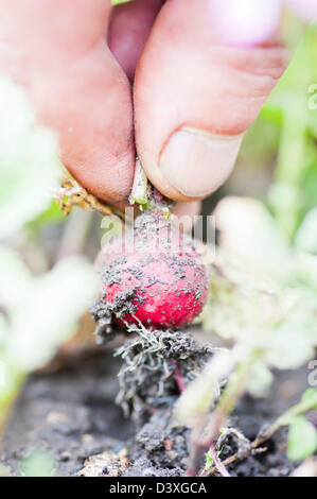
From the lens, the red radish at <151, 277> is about 15.0 cm away.
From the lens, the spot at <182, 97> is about 14.4 cm away.
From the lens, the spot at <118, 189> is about 15.6 cm away.
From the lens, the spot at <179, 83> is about 14.4 cm away.
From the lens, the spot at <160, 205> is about 15.7 cm away.
